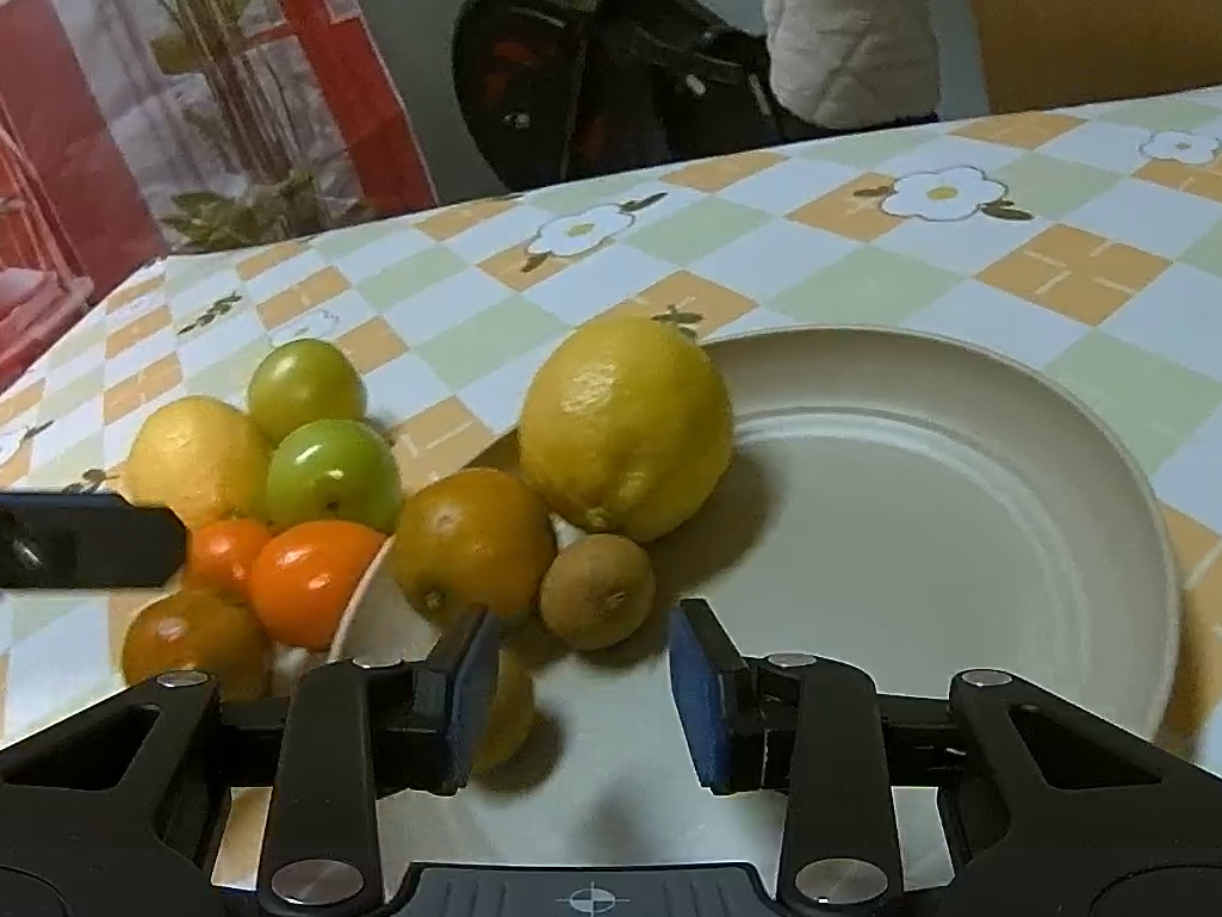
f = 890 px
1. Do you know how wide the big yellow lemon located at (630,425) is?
about 2.2 inches
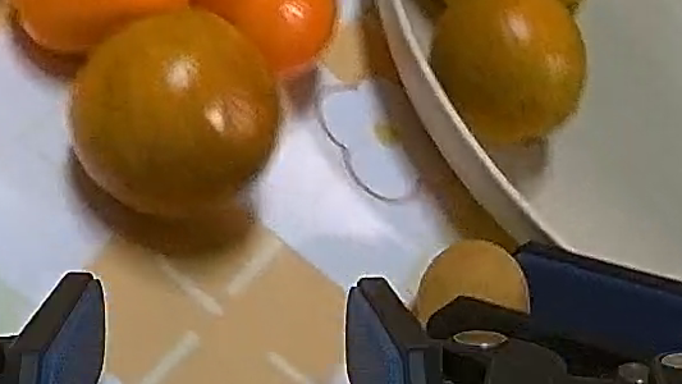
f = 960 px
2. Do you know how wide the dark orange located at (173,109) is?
about 1.6 inches
